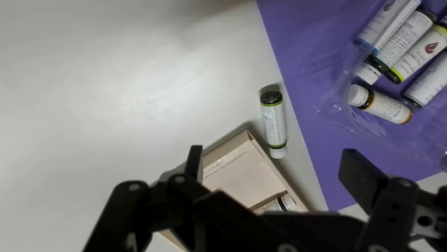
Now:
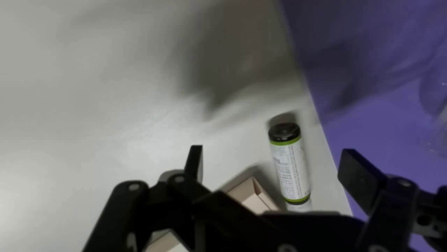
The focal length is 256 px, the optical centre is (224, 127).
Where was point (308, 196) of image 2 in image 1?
[285, 143]
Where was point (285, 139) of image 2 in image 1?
[272, 102]
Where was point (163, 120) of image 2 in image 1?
[186, 86]
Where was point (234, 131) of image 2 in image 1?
[235, 96]
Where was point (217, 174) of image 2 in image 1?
[221, 127]
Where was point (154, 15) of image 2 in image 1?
[185, 12]
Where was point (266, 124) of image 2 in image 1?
[259, 92]
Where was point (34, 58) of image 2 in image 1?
[97, 38]
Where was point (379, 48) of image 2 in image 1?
[338, 41]
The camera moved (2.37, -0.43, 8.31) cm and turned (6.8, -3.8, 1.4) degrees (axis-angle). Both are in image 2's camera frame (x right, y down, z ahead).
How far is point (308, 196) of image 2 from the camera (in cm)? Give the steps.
Match in image 1: (285, 143)
Lens distortion: small
With the camera's turn undone = (285, 143) rotated by (-6.8, 3.8, -1.4) degrees = (305, 173)
Disparity in y = 173 - 196 = -23 px
Pixels from centre = 173 - 127 = 46 px
Depth = (focal length * move down - pixels from centre * move ahead) / disparity = (256 * (-0.43) - 46 * 8.31) / (-23) = (-110.08 - 382.26) / (-23) = -492.34 / (-23) = 21.4 cm
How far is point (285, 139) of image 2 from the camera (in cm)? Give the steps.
Match in image 1: (272, 102)
Lens distortion: small
With the camera's turn undone = (272, 102) rotated by (-6.8, 3.8, -1.4) degrees = (289, 131)
Disparity in y = 131 - 139 = -8 px, too small to triangulate
Estimated depth ≈ 18.5 cm
